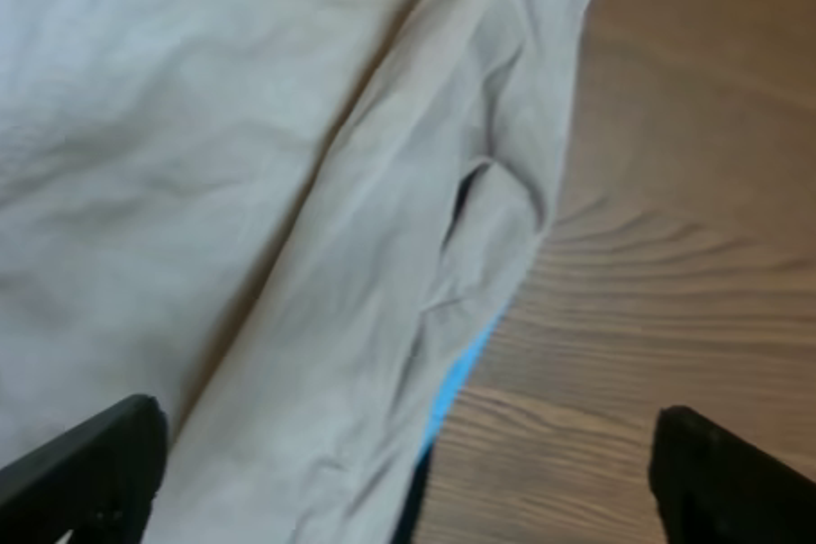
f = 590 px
Operator: left or right of the jaws: the beige cloth at (x=213, y=83)
Robot: left
Operator: In the direction the gripper is pointing, how far off is the beige cloth at (x=213, y=83)? Roughly is fine.
Robot: 175 mm
Operator: need the TCP aimed at the beige cloth at (x=213, y=83), camera frame up or down?
Robot: up
